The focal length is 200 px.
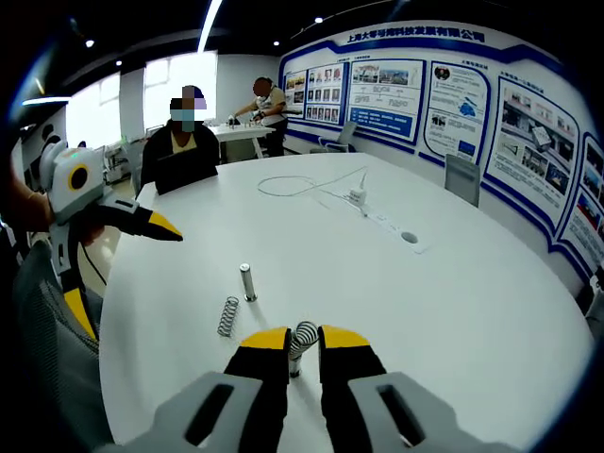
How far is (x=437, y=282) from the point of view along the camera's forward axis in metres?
0.283

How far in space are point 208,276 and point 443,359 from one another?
0.352 metres

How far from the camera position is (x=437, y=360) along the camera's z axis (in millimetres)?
170

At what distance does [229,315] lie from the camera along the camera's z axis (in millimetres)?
220

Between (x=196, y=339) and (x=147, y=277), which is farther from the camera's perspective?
(x=147, y=277)

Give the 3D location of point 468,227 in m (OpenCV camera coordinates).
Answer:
(0.503, -0.017, 0.461)

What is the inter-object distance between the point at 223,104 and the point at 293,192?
181.76 inches

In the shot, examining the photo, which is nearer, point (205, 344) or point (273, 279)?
point (205, 344)

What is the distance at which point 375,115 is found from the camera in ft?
7.058

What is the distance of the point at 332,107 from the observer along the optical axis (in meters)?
2.755

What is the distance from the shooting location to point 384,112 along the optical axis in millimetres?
2012

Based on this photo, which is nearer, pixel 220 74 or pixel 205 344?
pixel 205 344

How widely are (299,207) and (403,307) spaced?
317mm

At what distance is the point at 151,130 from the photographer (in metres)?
2.931

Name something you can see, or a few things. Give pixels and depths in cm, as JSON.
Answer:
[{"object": "loose spring", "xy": [227, 316], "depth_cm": 21.8}, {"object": "bare pin", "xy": [247, 281], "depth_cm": 22.3}, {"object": "pinched spring", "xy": [302, 334], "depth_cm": 11.2}]

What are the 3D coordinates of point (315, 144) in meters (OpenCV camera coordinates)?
(0.192, -1.671, 3.491)

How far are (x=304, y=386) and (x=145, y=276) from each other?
0.290 metres

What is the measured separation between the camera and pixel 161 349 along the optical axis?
0.525 ft
